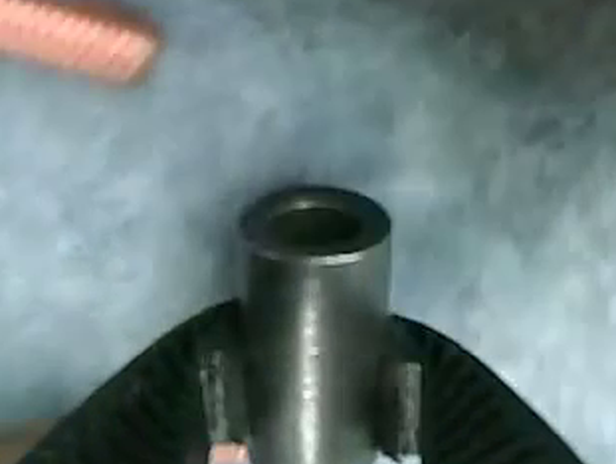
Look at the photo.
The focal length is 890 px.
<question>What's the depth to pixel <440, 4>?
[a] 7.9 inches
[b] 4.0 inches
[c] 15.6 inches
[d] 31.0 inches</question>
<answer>[b] 4.0 inches</answer>
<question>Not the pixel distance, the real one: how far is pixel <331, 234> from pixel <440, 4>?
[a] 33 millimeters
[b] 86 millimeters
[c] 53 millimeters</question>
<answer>[a] 33 millimeters</answer>
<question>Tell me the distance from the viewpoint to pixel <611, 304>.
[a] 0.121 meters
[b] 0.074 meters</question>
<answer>[a] 0.121 meters</answer>
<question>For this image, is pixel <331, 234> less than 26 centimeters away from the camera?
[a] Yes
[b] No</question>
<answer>[a] Yes</answer>
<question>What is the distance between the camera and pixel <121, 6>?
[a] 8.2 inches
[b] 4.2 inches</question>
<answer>[b] 4.2 inches</answer>
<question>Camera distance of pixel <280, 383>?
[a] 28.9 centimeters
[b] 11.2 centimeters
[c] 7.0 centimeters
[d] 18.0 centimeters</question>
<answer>[b] 11.2 centimeters</answer>
